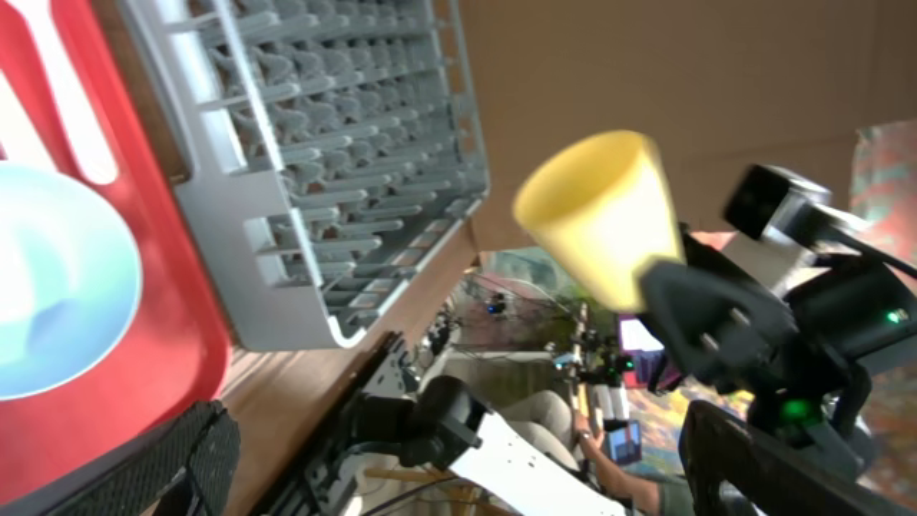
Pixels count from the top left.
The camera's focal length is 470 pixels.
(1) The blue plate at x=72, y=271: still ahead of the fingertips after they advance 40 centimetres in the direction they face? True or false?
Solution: false
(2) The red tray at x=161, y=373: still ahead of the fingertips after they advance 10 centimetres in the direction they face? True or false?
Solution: true
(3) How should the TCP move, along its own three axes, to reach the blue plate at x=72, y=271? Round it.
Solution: left by 24 centimetres, down by 6 centimetres, forward by 18 centimetres
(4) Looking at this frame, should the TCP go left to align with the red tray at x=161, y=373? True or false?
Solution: true
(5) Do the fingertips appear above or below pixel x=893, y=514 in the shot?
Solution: above
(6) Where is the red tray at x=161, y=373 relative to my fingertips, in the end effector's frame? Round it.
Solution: left by 22 centimetres, down by 15 centimetres, forward by 20 centimetres
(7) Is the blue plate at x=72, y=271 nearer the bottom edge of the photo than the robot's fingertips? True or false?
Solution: false
